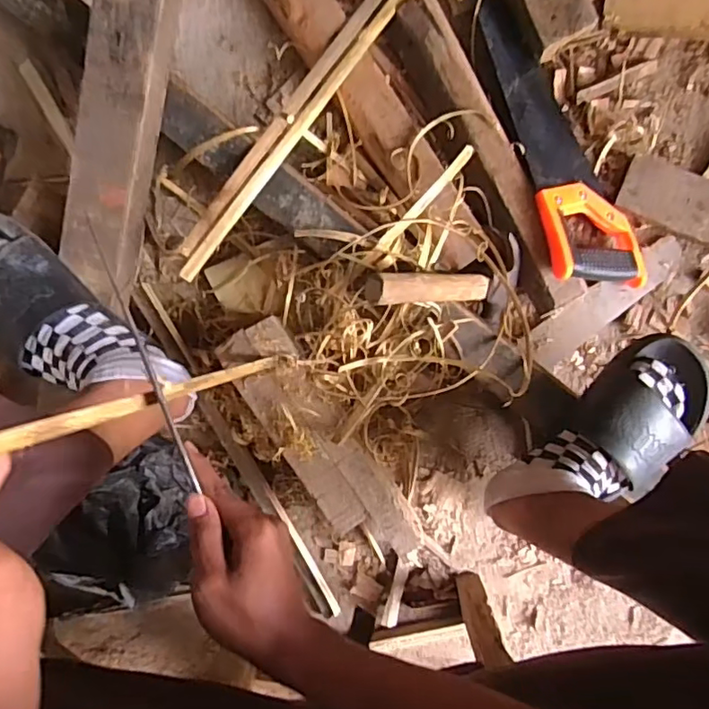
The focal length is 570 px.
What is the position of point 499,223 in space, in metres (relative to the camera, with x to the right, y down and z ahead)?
(0.168, -0.146, 0.647)

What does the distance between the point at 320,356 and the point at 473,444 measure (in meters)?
0.23

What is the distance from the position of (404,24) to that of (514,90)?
5.49 inches

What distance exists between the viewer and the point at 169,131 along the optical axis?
2.105 ft

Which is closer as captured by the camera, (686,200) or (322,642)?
(322,642)

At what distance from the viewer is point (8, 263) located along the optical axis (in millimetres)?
566

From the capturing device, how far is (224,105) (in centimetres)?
68.7

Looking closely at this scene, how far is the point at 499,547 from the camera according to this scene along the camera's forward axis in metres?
0.71

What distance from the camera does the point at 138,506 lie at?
2.194 ft

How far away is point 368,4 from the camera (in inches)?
25.22

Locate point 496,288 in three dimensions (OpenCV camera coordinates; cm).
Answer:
(16.3, -7.2, 63.7)

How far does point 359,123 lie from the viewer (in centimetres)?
64.8

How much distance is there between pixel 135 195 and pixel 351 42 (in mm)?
282

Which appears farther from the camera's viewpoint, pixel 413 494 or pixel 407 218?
pixel 413 494

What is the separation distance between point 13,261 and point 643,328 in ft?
2.25

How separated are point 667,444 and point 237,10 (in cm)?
67.4

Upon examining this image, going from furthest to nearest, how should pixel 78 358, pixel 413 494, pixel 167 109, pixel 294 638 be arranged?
pixel 413 494 → pixel 167 109 → pixel 78 358 → pixel 294 638

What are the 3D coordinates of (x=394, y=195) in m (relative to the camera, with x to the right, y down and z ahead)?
(0.048, -0.177, 0.653)

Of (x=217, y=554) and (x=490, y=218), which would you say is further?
(x=490, y=218)

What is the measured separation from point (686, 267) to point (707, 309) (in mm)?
57

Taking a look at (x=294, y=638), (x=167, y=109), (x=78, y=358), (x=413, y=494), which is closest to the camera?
(x=294, y=638)

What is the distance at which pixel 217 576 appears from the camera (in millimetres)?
378

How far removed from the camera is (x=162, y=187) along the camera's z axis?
68.5 centimetres
